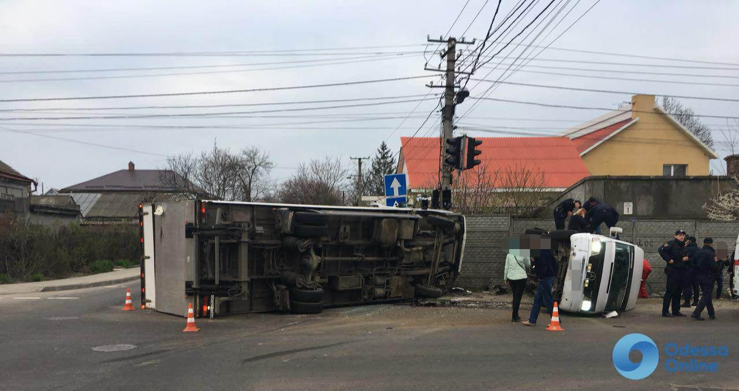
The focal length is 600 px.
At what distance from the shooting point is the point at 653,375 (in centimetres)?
686

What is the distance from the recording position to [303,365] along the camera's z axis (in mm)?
7191

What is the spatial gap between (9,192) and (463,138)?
92.4 ft

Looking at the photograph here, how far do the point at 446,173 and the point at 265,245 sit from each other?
7558mm

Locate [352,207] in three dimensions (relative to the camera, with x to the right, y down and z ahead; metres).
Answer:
(-0.34, 0.24, 11.91)

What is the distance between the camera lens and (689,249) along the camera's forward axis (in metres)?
11.2

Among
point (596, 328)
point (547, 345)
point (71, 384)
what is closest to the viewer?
point (71, 384)

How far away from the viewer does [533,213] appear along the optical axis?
18438 mm

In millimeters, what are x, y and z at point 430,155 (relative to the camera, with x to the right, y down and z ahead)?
(4134, -2698, 40656)

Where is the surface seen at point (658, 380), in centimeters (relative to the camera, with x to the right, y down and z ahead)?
(316, 203, 661)

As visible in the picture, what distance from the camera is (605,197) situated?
18562mm

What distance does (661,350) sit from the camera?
809 cm

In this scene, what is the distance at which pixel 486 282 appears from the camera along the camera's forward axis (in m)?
15.1

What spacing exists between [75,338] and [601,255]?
866cm

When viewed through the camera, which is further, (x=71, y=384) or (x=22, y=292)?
(x=22, y=292)

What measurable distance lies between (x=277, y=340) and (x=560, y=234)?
216 inches

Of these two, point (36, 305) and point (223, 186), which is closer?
point (36, 305)

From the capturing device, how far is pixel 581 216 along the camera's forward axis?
1205 centimetres

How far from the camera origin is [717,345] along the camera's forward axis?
8.48 m

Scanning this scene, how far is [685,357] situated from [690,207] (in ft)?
41.0

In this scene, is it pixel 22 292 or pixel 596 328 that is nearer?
pixel 596 328

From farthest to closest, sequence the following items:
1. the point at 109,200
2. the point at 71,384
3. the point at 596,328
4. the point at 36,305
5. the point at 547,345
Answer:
the point at 109,200
the point at 36,305
the point at 596,328
the point at 547,345
the point at 71,384

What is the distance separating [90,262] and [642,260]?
792 inches
